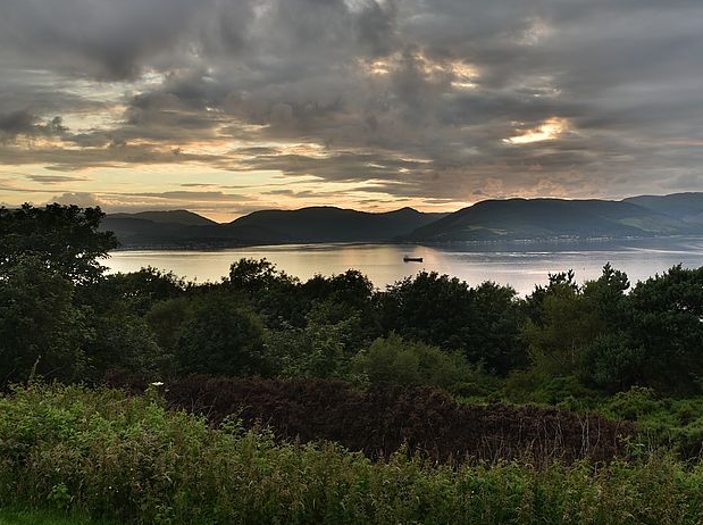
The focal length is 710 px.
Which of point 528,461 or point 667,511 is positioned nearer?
point 667,511

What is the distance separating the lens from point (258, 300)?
46479mm

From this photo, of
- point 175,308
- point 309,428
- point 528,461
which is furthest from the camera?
point 175,308

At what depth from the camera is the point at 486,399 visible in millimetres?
21288

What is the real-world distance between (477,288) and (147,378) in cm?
3519

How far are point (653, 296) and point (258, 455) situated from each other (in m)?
21.7

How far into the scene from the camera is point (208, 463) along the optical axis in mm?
7625

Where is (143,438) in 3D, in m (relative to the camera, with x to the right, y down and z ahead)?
(-2.33, 1.97, 8.10)

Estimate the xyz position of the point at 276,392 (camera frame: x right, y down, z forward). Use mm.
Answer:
(-1456, 2532, 13968)

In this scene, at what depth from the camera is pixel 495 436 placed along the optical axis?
1119 cm

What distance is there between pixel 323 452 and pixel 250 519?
149 cm

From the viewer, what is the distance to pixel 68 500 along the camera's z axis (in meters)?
7.43

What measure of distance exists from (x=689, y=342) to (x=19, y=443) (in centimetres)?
2381

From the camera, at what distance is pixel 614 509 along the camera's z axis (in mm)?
6657

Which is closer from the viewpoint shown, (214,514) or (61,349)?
(214,514)

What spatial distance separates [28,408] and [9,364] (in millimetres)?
6981

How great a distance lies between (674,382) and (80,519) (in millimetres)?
24208

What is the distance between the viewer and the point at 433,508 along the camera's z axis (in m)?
7.02

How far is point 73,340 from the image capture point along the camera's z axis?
18210 millimetres

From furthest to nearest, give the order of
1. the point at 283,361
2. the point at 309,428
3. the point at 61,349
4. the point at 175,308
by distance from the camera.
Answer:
1. the point at 175,308
2. the point at 283,361
3. the point at 61,349
4. the point at 309,428

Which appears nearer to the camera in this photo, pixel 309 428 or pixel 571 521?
pixel 571 521

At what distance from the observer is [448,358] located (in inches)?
1304

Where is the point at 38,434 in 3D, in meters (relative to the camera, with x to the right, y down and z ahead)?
(-3.68, 2.02, 8.51)
